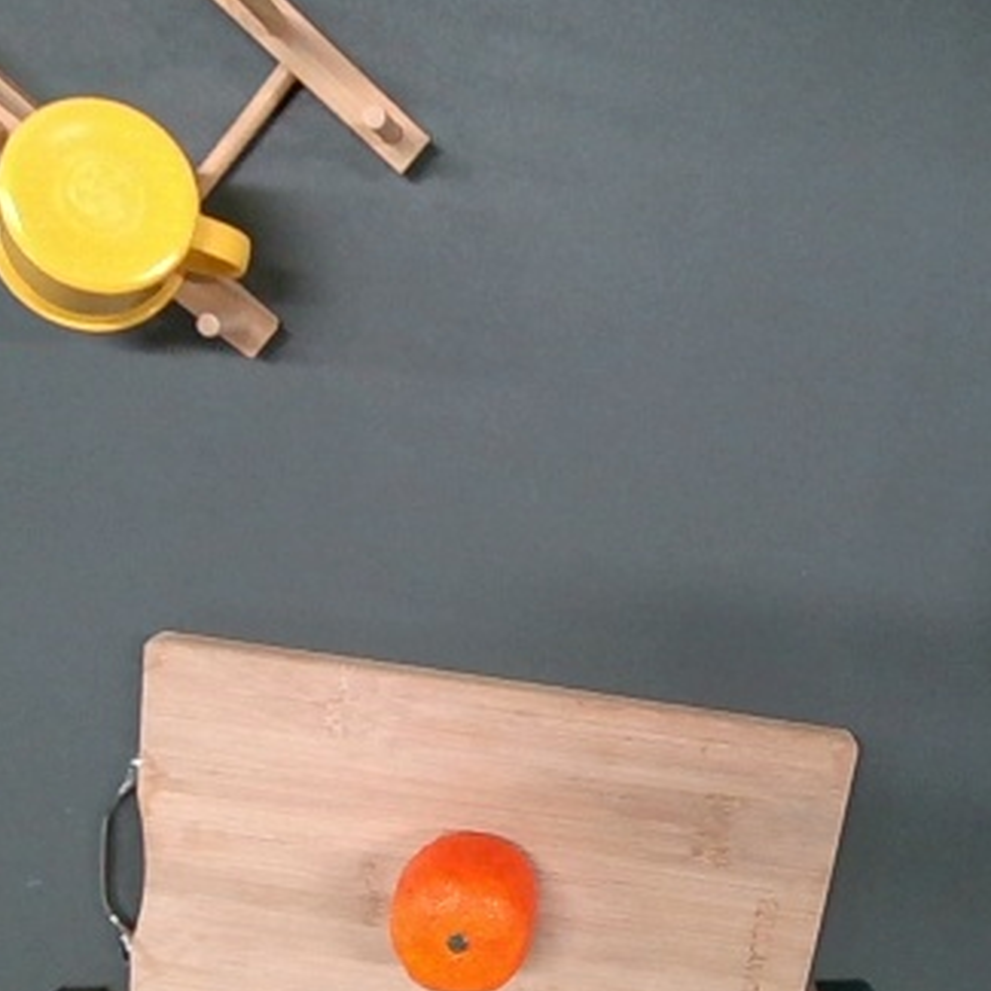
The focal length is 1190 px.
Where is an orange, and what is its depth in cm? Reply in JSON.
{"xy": [468, 888], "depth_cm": 51.3}
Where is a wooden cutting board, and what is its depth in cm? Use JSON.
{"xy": [678, 827], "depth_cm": 55.1}
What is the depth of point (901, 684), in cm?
54.3
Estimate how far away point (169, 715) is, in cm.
55.0
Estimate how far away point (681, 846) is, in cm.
55.3
